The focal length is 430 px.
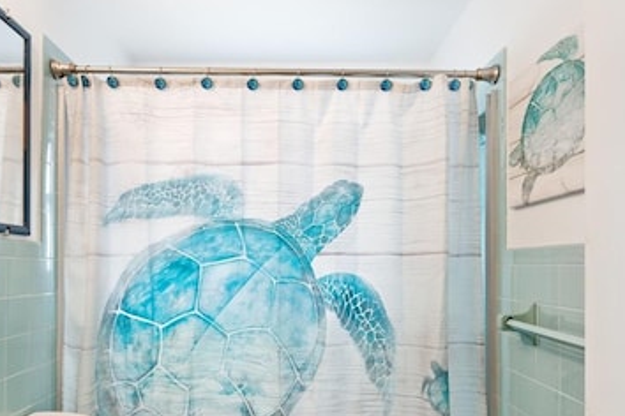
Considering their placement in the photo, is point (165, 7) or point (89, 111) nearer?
point (89, 111)

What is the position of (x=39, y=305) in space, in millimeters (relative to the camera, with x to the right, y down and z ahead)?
(-878, 319, 1292)

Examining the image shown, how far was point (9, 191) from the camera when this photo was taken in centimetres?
117

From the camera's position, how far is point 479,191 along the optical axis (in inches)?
60.3

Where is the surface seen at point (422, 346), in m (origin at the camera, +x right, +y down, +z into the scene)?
(0.37, 0.48, 1.41)

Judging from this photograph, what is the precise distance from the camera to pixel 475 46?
1731 millimetres

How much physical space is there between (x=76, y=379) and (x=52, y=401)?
0.36 feet

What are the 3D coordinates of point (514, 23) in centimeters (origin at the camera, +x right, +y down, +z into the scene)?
(62, -56, 145)

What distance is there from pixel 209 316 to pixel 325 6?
4.15ft

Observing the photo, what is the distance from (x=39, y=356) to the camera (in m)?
1.27

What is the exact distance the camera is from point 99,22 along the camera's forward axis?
1803 millimetres

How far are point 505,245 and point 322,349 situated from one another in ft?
2.29

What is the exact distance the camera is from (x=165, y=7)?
5.71 ft

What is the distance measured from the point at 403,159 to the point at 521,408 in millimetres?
874

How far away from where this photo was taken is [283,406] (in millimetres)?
1355

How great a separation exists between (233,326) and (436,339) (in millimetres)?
679

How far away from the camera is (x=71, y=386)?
133 cm

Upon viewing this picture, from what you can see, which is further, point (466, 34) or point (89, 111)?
point (466, 34)

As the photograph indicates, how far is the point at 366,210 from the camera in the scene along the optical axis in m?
1.48

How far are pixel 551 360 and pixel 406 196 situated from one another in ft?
2.14

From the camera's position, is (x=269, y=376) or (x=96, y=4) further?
(x=96, y=4)
